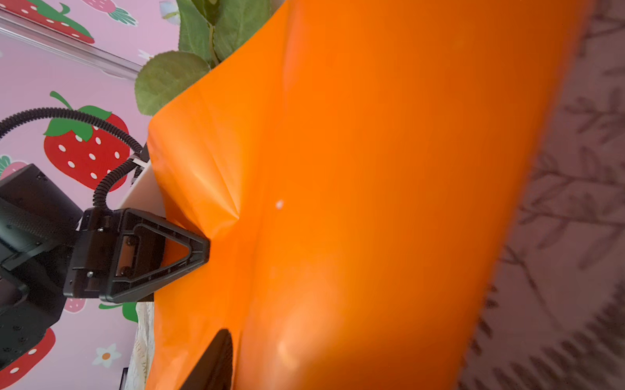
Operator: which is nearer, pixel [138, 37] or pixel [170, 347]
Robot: pixel [170, 347]
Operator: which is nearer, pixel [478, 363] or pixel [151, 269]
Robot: pixel [478, 363]
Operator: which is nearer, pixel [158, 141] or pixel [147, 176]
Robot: pixel [158, 141]
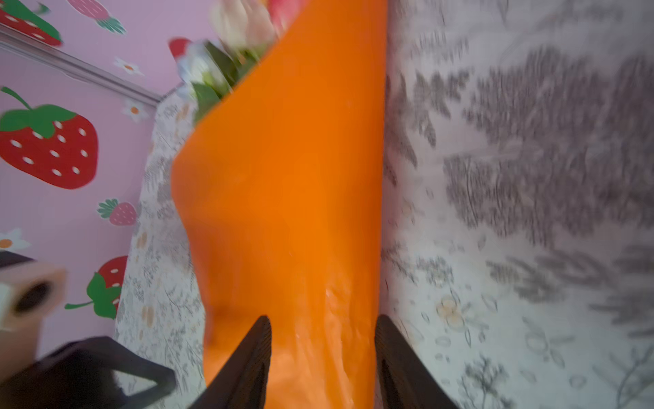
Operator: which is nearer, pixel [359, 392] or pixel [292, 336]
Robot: pixel [359, 392]
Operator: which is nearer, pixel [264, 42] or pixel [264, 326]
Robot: pixel [264, 326]
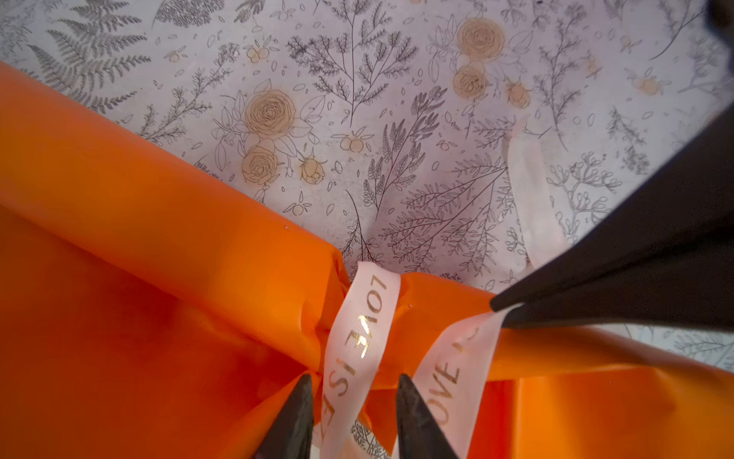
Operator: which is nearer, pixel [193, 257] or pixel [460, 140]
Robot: pixel [193, 257]
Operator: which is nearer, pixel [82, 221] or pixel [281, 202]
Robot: pixel [82, 221]
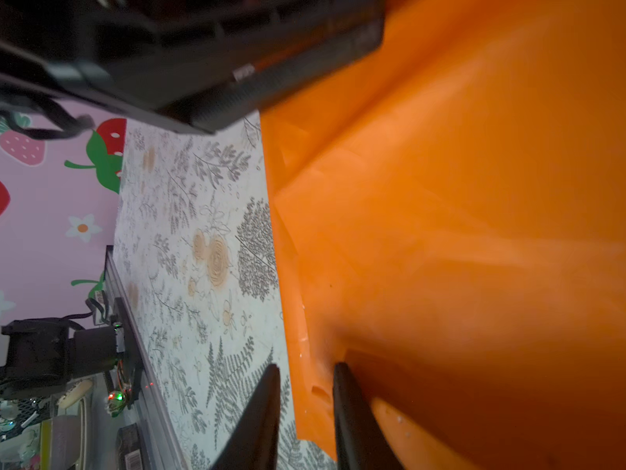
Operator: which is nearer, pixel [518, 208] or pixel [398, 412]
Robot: pixel [518, 208]
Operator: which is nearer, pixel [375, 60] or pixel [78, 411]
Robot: pixel [375, 60]
